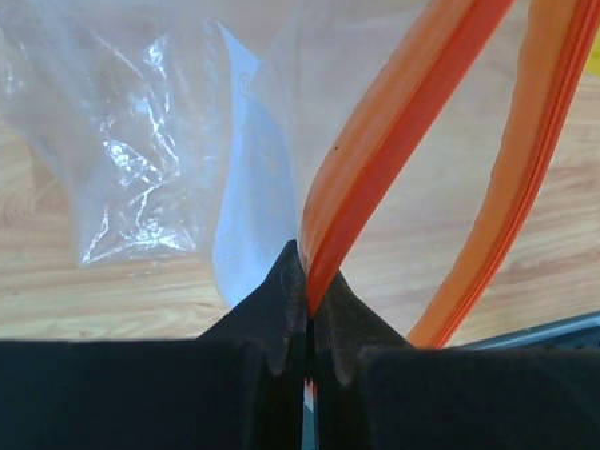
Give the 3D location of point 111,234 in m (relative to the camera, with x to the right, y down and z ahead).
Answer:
(-0.113, 0.005, 0.315)

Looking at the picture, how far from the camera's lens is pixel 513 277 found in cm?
47.7

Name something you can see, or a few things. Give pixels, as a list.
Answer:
- zipper (437, 68)

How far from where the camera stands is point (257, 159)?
0.312 meters

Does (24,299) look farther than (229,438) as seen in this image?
Yes

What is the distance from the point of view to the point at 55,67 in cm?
26.8

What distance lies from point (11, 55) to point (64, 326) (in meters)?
0.163

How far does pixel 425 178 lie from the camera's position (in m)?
0.391

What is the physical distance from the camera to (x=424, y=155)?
0.382m

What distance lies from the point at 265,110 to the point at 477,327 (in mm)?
305

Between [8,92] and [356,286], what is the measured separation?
26.6 centimetres

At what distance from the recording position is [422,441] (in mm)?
31

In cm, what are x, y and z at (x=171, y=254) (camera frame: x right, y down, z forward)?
(-8.2, 1.8, 33.6)

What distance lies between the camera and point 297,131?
31.1cm

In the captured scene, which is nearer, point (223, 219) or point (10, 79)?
point (10, 79)

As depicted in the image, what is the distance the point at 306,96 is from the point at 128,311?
177mm

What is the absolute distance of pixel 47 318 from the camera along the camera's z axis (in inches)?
12.63

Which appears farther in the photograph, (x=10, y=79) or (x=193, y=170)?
(x=193, y=170)
